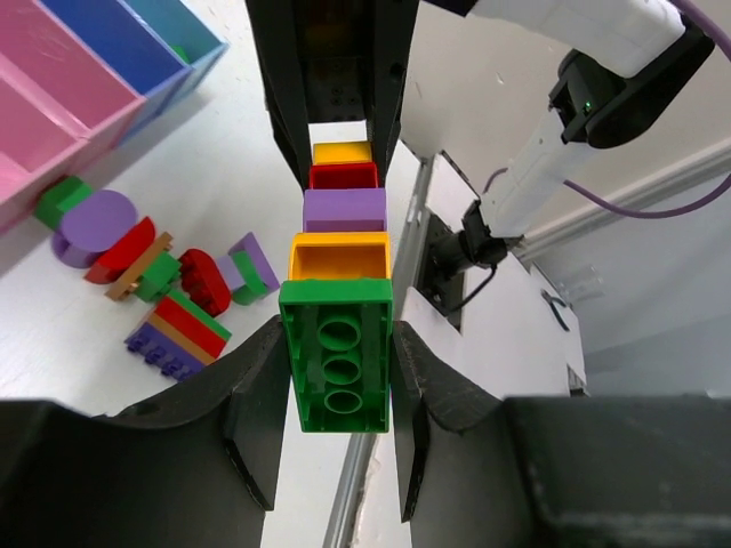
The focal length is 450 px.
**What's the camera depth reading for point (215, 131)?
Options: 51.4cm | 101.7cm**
51.4cm

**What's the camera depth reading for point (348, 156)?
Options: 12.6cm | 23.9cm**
23.9cm

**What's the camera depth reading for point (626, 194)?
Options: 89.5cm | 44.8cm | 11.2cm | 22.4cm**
89.5cm

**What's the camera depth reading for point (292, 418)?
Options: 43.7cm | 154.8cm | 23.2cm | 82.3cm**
43.7cm

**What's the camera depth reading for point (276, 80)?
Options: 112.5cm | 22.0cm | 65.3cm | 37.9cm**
22.0cm

